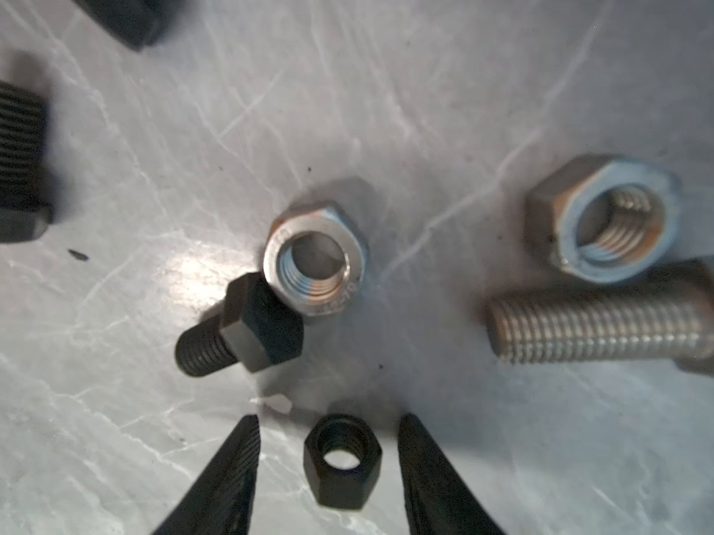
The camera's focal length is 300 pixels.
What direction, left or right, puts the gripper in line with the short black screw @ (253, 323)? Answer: Hmm, left.
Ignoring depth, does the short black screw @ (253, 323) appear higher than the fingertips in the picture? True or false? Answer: True.
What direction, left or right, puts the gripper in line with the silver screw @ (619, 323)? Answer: Hmm, right.
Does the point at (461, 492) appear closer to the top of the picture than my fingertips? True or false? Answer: False.
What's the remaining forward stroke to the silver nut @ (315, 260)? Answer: 1.1 centimetres forward.
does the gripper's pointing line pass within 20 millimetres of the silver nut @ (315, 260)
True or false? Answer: False
